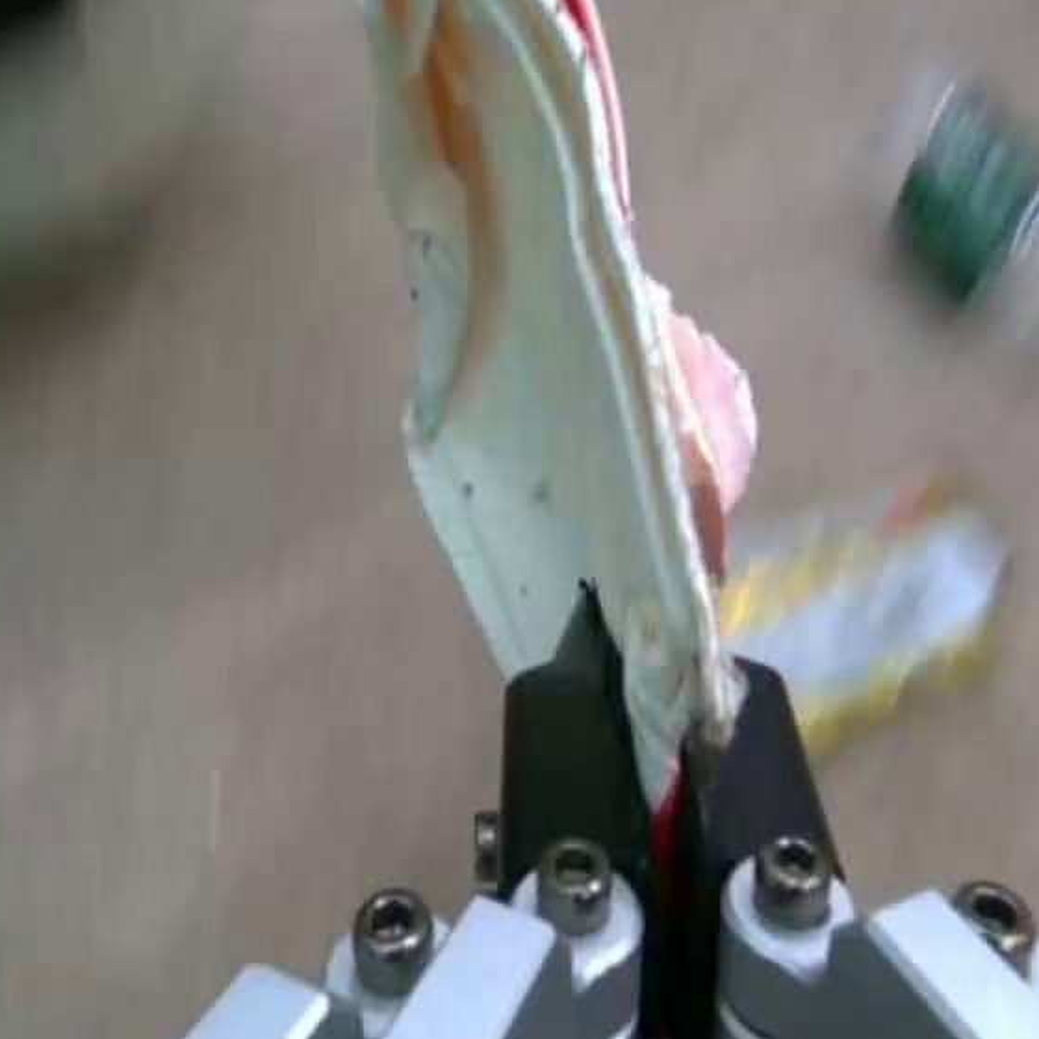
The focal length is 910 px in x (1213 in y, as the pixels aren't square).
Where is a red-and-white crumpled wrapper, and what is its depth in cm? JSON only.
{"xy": [563, 429], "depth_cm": 12.5}
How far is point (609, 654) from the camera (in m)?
0.121
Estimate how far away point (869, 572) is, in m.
0.376
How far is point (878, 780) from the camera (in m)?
0.347
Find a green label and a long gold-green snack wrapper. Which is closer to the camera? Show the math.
Green label: pixel (973, 197), depth ≈ 45.3 cm
Long gold-green snack wrapper: pixel (869, 605), depth ≈ 36.7 cm
Depths: 36.7 < 45.3
Answer: long gold-green snack wrapper
